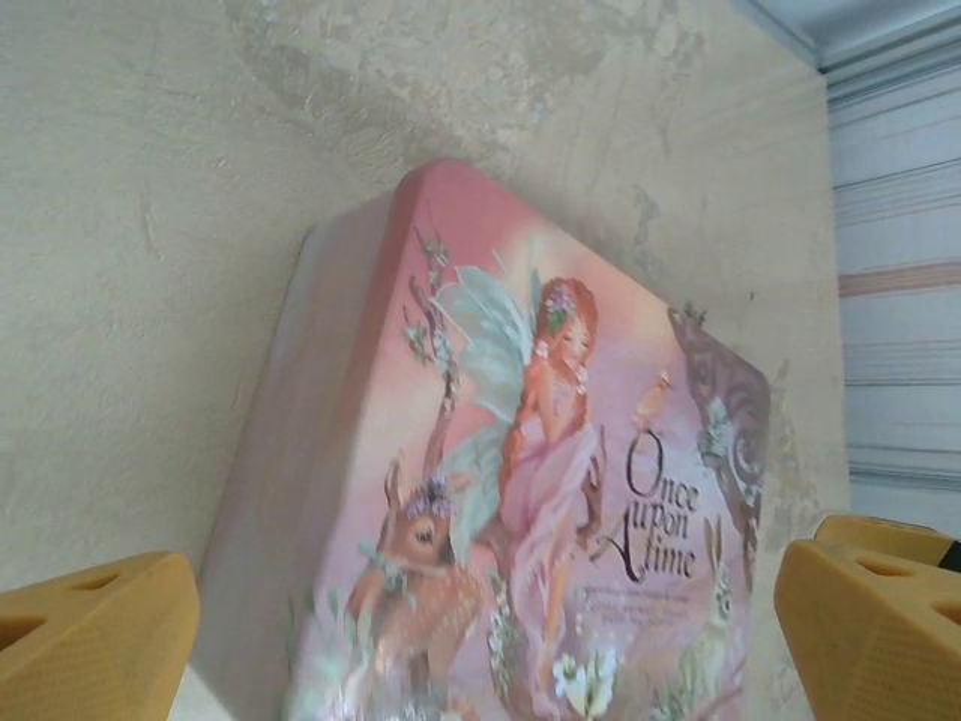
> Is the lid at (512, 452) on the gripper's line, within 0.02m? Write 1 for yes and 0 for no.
0
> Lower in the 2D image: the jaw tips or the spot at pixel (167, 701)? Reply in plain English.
In the 2D image, the spot at pixel (167, 701) appears lower than the jaw tips.
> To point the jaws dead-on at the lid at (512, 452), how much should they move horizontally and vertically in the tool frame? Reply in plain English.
Go 0.011m right and 0.039m down.
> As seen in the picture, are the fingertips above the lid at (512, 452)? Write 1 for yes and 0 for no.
0.
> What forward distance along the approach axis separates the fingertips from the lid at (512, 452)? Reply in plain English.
That'd be 0.087m.
